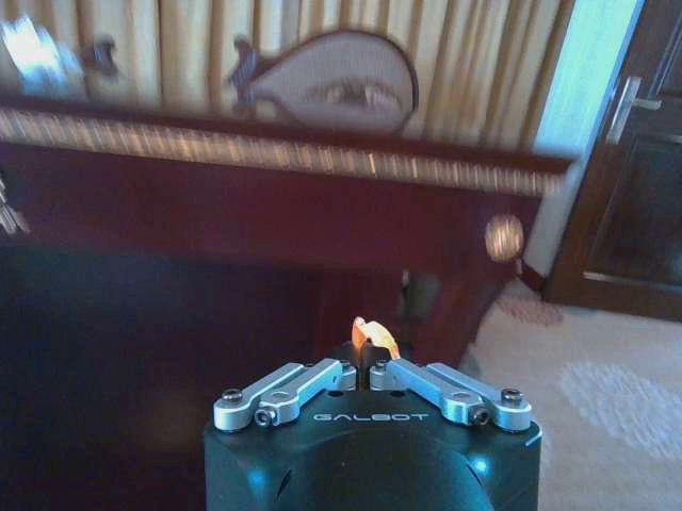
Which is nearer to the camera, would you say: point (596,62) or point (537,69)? point (596,62)
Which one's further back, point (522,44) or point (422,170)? point (522,44)
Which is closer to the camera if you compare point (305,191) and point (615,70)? point (305,191)
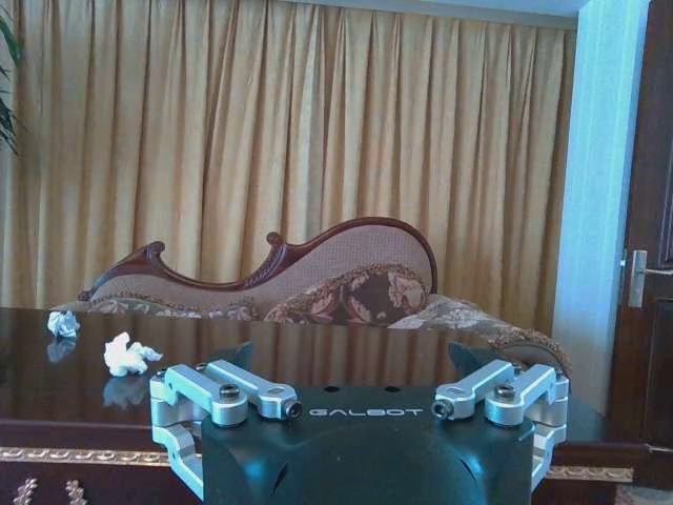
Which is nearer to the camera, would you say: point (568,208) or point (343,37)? point (568,208)
